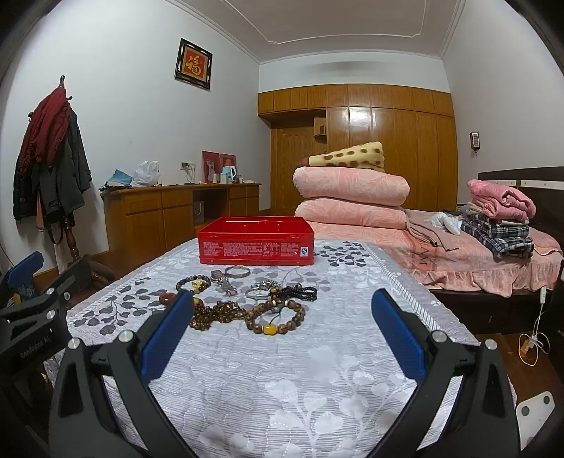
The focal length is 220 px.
Along the camera's viewing axis, the point at (428, 293) is 29.6 cm out.
The camera is separated from the point at (438, 257) by 77.0 cm.
Comparing the point at (263, 407) and the point at (376, 84), the smaller distance from the camera belongs to the point at (263, 407).
